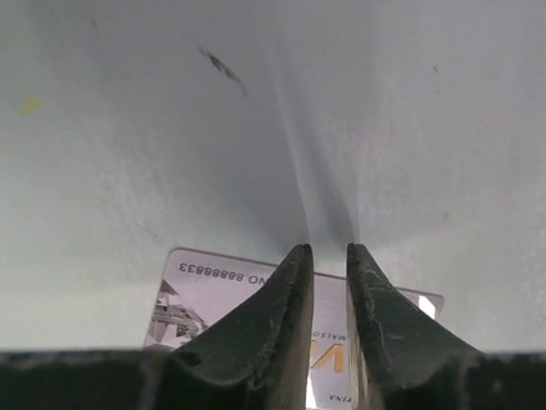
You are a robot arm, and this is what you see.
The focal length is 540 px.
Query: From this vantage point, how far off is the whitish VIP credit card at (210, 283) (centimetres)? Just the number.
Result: 15.1
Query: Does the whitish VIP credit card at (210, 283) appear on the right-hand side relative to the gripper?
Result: no
